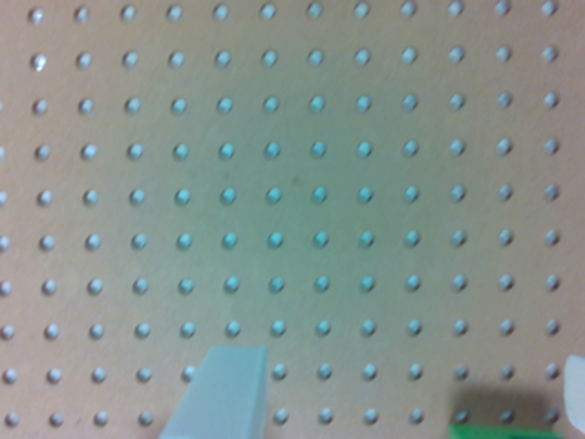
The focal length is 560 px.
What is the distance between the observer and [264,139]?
30.8 cm

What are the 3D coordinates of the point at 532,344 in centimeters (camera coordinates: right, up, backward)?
(13.2, -7.0, -31.2)

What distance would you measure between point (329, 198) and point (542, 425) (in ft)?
0.568

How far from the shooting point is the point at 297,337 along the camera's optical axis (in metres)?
0.313

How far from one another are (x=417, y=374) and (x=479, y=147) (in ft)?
0.425

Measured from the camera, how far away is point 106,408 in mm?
317

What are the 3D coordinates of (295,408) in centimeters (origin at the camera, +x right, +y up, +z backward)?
(0.1, -10.7, -31.6)

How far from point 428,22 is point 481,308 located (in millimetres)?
158

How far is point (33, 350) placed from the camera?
0.315m

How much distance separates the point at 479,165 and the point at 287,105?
0.110m

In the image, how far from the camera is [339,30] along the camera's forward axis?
0.304 metres

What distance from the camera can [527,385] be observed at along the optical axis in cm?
31.4

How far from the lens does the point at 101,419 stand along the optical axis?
317 millimetres

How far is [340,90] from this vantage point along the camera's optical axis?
30.6 centimetres

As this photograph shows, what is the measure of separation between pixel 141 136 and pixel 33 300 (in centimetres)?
11.0

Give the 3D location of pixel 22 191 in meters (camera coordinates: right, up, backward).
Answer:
(-0.149, 0.015, -0.311)

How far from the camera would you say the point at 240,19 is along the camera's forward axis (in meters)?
0.304

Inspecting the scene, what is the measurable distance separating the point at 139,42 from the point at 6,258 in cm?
14.0
